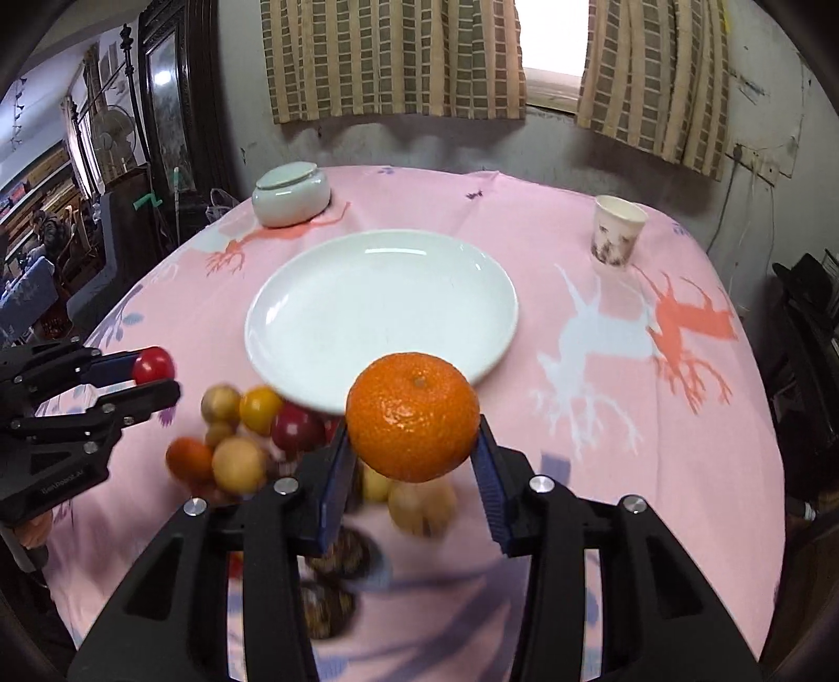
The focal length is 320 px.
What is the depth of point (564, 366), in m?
0.265
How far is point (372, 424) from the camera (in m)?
0.098
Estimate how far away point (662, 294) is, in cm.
31.2
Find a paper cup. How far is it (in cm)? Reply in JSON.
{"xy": [619, 221], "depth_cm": 30.1}
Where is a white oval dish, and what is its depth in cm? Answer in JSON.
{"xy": [362, 297], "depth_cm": 33.3}
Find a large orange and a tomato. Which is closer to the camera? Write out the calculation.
Large orange: pixel (412, 411), depth: about 9.7 cm
Tomato: pixel (152, 365), depth: about 13.6 cm
Compare the depths: 9.7 < 13.6
Closer to the camera: large orange
